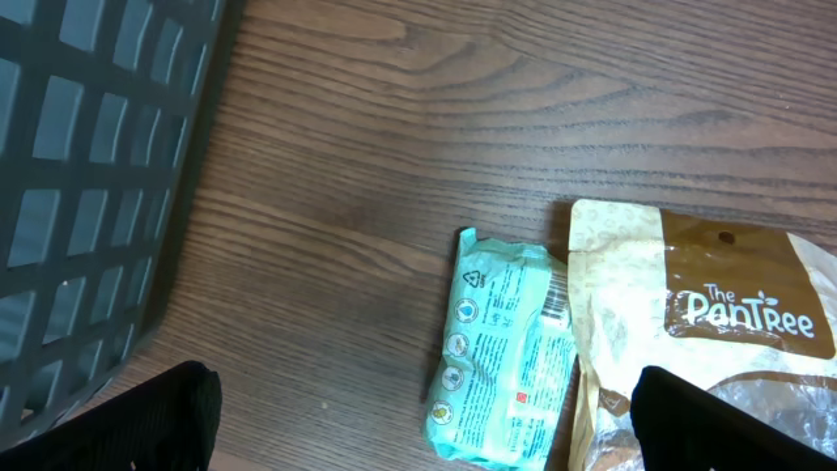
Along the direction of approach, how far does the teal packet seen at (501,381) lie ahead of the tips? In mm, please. 99 millimeters.
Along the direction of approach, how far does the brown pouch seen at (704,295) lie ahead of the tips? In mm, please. 95 millimeters.
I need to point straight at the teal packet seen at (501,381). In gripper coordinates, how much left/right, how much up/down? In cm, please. Right by 4.4 centimeters and down by 9.7 centimeters.
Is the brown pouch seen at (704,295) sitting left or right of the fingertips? Right.
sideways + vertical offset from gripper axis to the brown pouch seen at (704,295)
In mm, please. Right by 134 millimeters and down by 39 millimeters.
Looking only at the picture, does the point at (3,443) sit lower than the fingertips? Yes.
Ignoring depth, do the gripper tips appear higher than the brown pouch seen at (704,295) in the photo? No.
